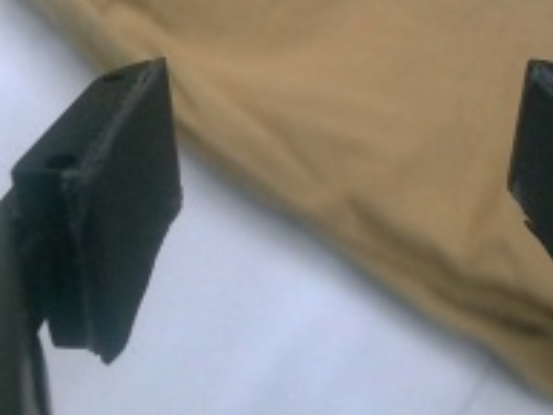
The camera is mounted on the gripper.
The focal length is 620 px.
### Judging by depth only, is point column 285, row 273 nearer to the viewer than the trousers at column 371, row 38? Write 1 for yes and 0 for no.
1

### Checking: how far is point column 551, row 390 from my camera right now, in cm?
19.9 centimeters

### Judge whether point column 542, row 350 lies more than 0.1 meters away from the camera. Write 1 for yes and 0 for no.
1

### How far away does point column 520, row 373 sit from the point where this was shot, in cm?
20.6 centimeters

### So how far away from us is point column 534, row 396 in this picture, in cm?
20.3 centimeters

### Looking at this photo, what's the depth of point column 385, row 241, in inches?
8.0 inches

